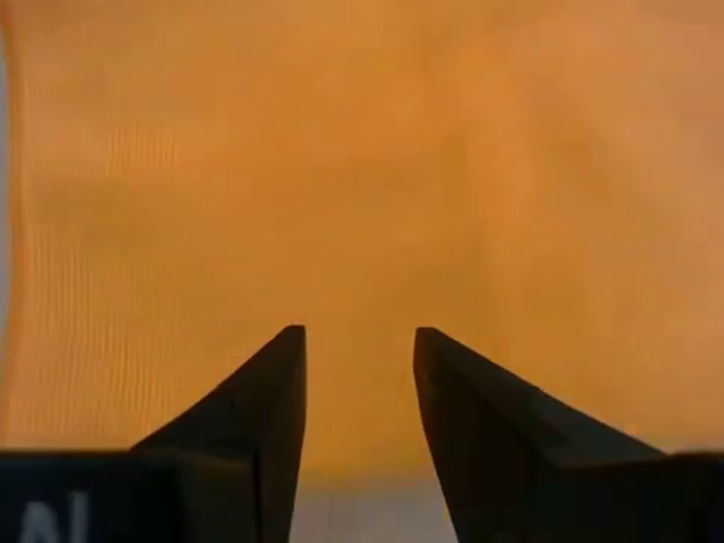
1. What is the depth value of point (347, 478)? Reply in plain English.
Point (347, 478) lies at roughly 14.8 cm from the camera.
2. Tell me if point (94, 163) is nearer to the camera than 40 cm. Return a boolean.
True
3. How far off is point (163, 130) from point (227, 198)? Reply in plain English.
Straight-line distance, point (227, 198) to point (163, 130): 3.5 cm.
